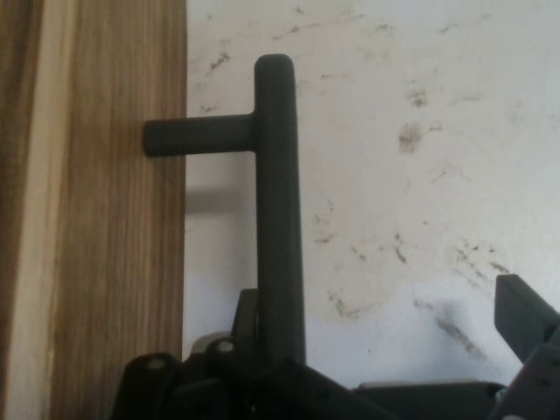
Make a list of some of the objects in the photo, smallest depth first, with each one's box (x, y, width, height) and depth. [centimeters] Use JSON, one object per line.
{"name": "brown wooden board", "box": [0, 0, 186, 420], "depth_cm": 14.7}
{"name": "black bar handle", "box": [144, 54, 161, 310], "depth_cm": 18.6}

